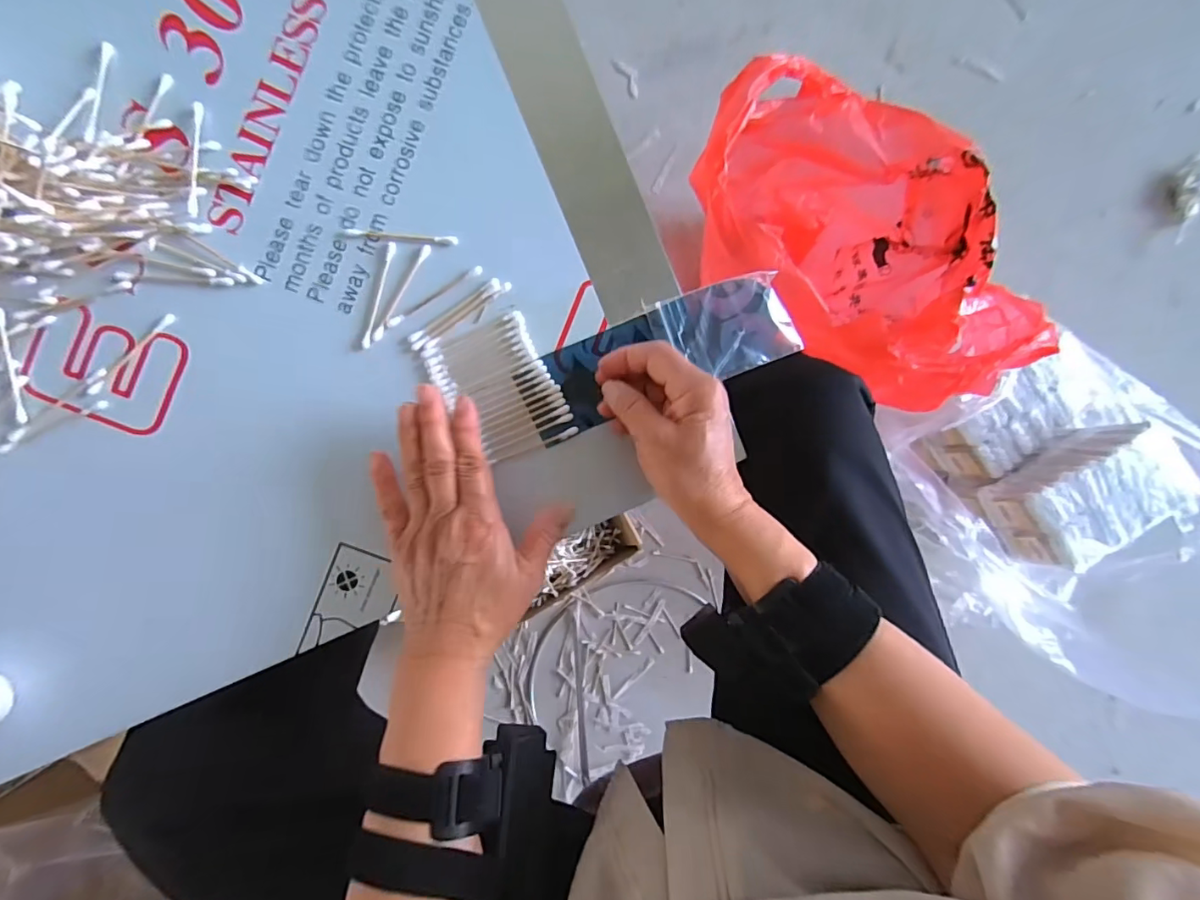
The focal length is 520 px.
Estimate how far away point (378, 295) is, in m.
0.350
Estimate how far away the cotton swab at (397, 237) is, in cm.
35.3
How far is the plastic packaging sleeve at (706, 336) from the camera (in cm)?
36.8
